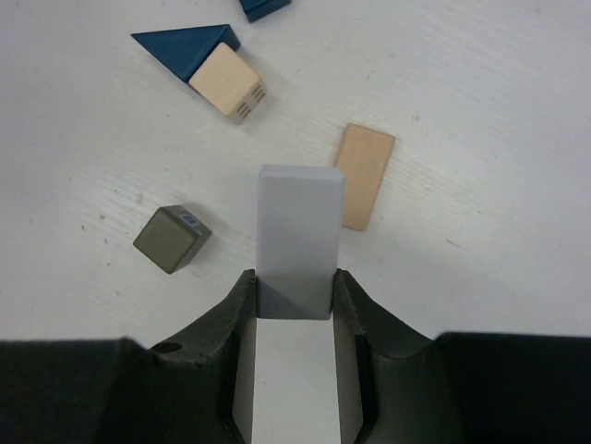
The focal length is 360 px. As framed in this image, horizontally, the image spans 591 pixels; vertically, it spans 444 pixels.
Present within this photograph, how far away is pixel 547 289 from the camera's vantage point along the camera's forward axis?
0.223 m

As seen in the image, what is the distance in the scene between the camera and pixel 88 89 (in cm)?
21.9

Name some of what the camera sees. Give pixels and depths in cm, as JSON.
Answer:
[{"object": "white block", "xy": [297, 240], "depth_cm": 12.4}, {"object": "blue wedge", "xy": [185, 46], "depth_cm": 19.6}]

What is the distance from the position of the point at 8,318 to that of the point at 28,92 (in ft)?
0.489

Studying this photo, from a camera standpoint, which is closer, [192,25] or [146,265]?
[192,25]

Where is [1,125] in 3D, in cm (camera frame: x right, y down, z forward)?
(-19.0, -6.4, 22.6)

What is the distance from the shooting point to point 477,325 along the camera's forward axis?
0.228 meters

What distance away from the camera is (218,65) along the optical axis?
0.191 meters

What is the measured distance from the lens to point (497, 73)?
0.203 m

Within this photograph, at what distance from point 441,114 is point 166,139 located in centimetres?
16.6

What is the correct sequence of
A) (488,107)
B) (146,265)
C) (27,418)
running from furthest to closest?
(146,265), (488,107), (27,418)

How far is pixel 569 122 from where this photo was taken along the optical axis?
20.6 cm

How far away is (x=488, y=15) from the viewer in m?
0.198

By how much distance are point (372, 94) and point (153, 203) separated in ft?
0.488

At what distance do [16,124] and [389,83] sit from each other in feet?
0.760

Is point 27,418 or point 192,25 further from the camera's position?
point 192,25

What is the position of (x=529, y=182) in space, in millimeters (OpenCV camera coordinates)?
(136, -27, 216)

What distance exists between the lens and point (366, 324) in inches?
3.48
